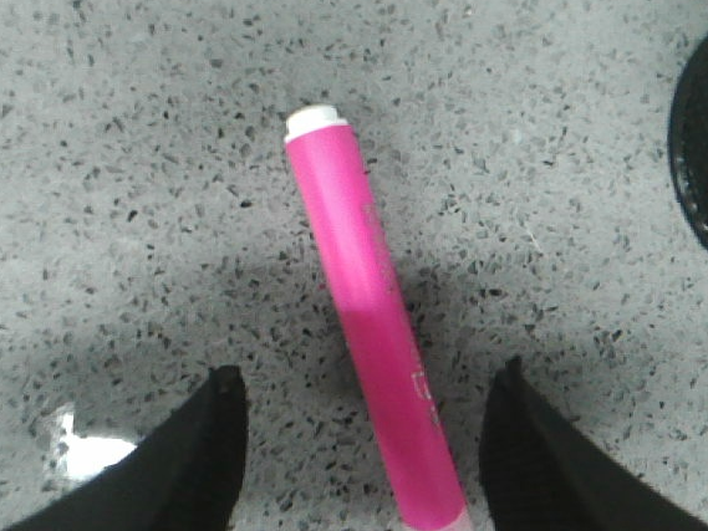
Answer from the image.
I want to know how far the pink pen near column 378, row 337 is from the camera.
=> 5.4 inches.
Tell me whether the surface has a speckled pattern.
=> Yes, it does.
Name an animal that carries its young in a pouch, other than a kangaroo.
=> A wombat.
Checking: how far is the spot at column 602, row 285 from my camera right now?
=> 6.1 inches.
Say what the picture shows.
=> The picture shows a pink, white-tipped, pen-like stick on a grey speckled surface, with two dark gripper fingers at the bottom.
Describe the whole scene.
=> A bright pink, pen-like stick with a white tip lies on a grey speckled surface. Two dark gripper fingers reach in from the bottom on either side of it. Part of a black object with a curved edge shows at the right, and a bright reflection shines at the lower left.
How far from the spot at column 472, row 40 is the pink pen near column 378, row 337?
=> 3.0 inches.
